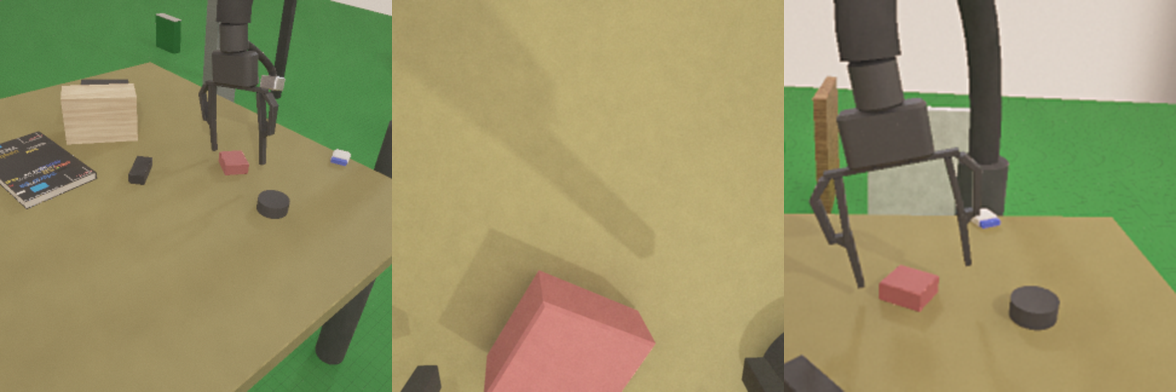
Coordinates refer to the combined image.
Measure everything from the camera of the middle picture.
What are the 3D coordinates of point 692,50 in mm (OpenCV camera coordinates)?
(36, -50, 117)

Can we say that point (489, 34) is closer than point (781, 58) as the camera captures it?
Yes

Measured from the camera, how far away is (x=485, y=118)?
0.11 meters

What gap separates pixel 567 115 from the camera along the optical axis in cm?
11.6

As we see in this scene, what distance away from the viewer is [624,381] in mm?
130

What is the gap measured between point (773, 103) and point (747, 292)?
8.5cm

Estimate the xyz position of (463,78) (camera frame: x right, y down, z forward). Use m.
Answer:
(-0.038, -0.036, 0.106)

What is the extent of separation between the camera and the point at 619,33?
11.1 centimetres

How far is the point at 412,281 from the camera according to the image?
0.404ft

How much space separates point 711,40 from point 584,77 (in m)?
0.05

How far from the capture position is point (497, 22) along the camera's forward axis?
10.3 centimetres

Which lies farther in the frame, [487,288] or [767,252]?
[767,252]

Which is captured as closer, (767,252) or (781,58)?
(781,58)

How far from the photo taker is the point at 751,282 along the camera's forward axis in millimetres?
157

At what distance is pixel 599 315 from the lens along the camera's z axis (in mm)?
124

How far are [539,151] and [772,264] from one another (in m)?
0.12

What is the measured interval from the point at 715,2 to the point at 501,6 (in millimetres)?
69
